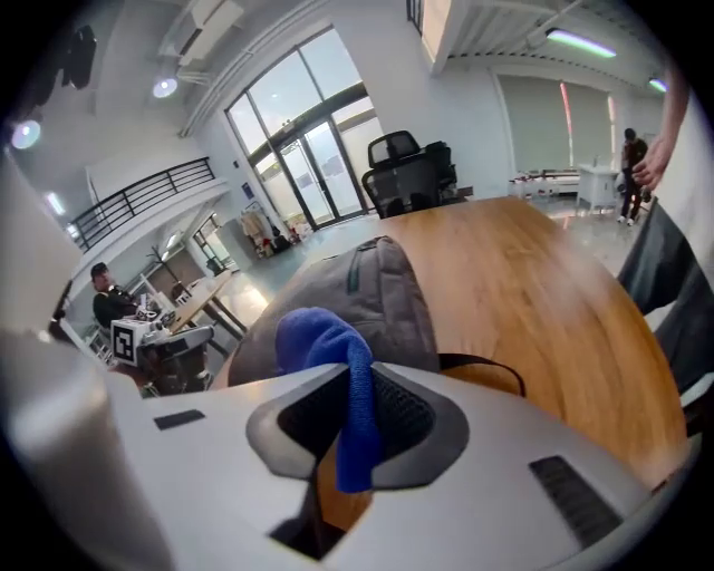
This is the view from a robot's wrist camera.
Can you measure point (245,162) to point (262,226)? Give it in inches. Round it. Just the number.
76

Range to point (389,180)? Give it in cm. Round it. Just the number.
104

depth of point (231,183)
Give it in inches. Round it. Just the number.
154

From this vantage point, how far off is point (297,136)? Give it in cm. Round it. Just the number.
313

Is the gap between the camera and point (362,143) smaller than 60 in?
no

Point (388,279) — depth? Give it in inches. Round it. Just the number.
9

